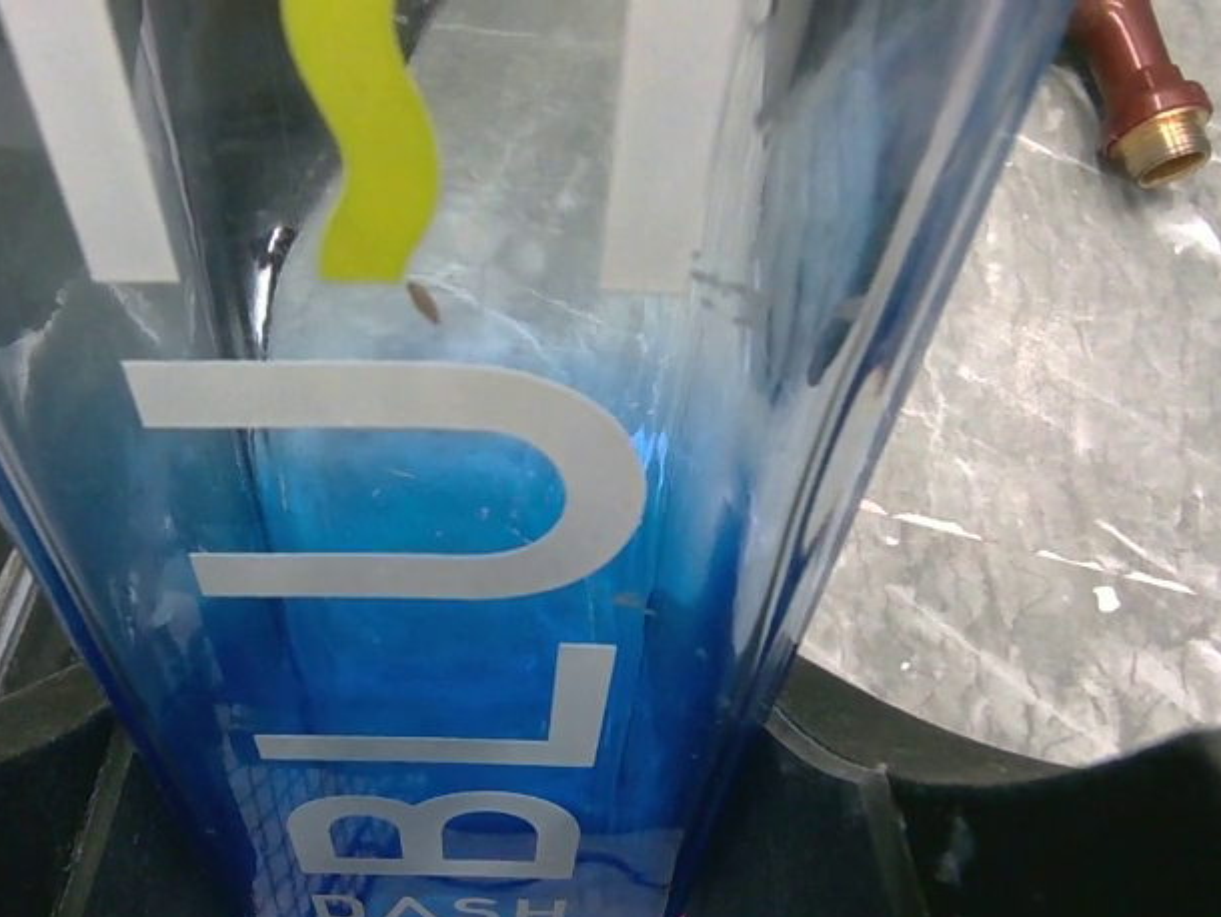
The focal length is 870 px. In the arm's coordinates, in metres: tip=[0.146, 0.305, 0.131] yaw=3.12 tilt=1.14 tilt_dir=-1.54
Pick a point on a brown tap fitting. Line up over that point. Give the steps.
Brown tap fitting: pixel (1159, 109)
Where the gripper would land: (466, 585)
Error right in the picture ≈ 0.191 m
Error up in the picture ≈ 0.151 m
Picture right, in the arm's axes = (cos(yaw), sin(yaw)) = (cos(3.12), sin(3.12)) = (-1.000, 0.022)
Picture up, in the arm's axes = (-sin(yaw), cos(yaw)) = (-0.022, -1.000)
Move = error right × picture right + error up × picture up = 0.191 × (-1.000, 0.022) + 0.151 × (-0.022, -1.000) = (-0.194, -0.147) m
New position = tip + move = (0.146, 0.305) + (-0.194, -0.147) = (-0.048, 0.158) m
Distance to move = √((-0.194)² + (-0.147)²) = 0.243 m
Lined up to begin with (within 0.02 m)? 0.243 ≥ 0.02, so no
